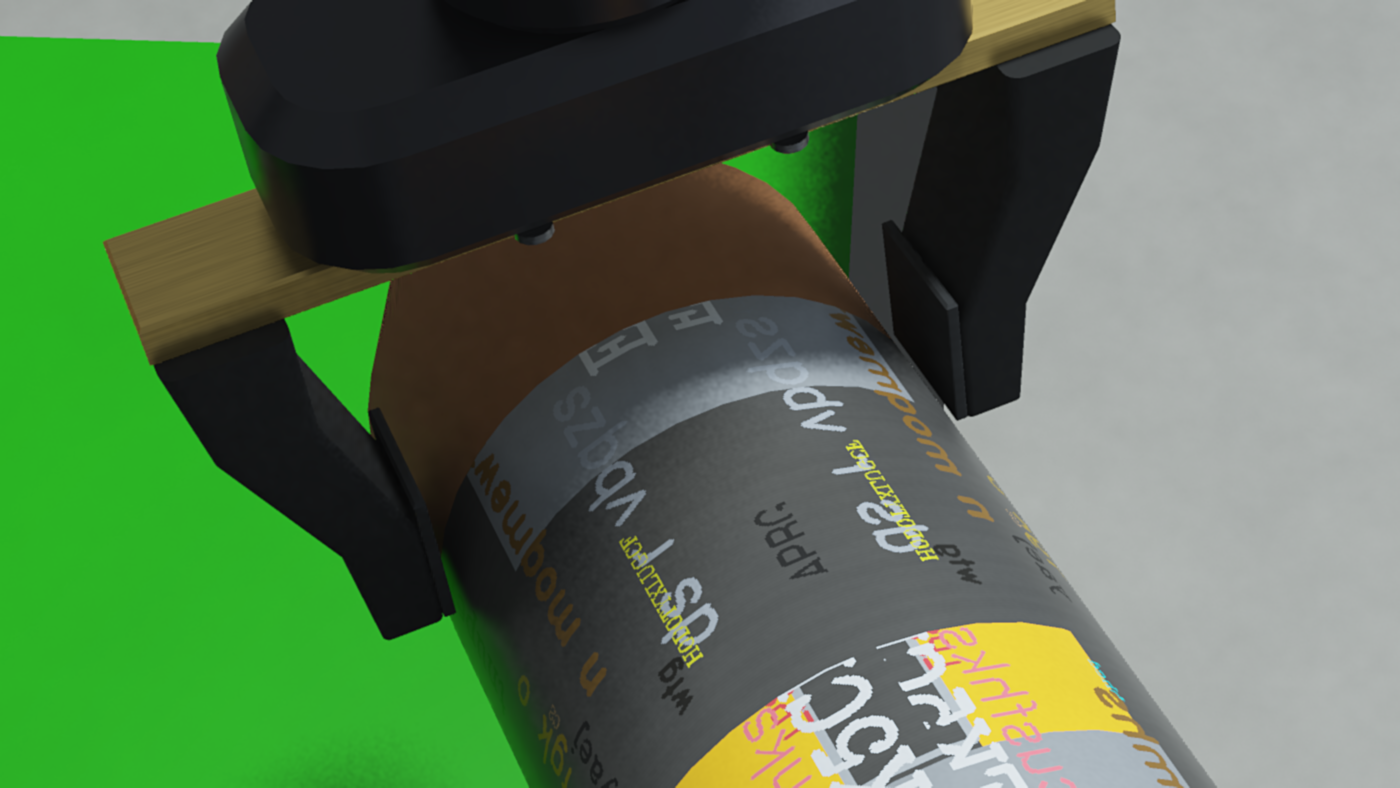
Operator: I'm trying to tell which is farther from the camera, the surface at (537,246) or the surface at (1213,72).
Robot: My answer is the surface at (1213,72).
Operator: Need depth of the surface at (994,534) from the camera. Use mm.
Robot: Roughly 345 mm from the viewpoint.
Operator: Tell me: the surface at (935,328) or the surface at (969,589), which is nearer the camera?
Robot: The surface at (969,589) is nearer.
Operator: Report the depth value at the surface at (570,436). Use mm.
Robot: About 360 mm.
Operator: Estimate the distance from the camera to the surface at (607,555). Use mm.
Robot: Roughly 346 mm from the viewpoint.
